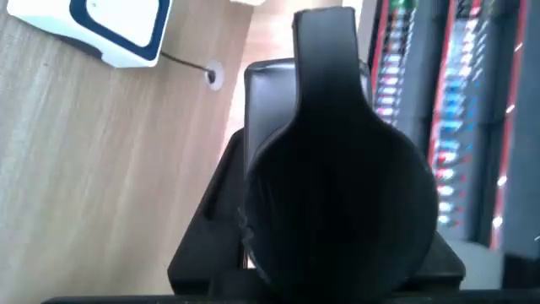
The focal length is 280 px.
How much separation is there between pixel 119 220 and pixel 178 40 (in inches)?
11.03

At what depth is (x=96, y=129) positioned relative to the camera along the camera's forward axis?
1.068 ft

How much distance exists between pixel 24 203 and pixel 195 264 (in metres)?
0.30

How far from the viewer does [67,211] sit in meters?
0.31

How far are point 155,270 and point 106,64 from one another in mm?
332

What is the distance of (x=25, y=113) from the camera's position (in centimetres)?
25.9

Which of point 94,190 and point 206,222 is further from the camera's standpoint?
point 94,190

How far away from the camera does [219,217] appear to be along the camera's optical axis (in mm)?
83

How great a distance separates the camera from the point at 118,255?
0.38 meters

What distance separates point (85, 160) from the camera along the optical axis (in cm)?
32.0

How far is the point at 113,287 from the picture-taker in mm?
383

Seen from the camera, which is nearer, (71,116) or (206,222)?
(206,222)

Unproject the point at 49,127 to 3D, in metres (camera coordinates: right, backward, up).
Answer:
(-0.225, -0.279, 0.025)

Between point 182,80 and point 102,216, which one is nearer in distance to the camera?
point 102,216

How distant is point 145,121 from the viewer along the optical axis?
1.281ft

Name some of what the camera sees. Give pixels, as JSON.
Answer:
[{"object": "dark box", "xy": [270, 93]}]

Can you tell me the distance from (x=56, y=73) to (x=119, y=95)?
0.07 meters

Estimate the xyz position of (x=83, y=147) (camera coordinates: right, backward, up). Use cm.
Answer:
(-21.5, -31.4, 0.5)
